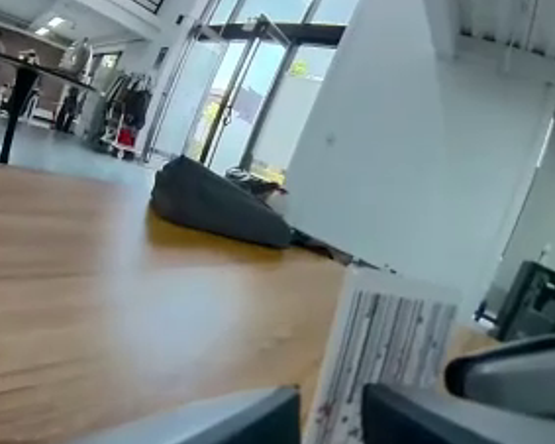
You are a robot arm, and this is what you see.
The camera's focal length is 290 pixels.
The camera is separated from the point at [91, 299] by 0.25 meters.
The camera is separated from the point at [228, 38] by 4.43 meters.
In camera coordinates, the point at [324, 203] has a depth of 3.00 meters.
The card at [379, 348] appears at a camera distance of 0.12 meters.
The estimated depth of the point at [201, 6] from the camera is 4.59 meters.
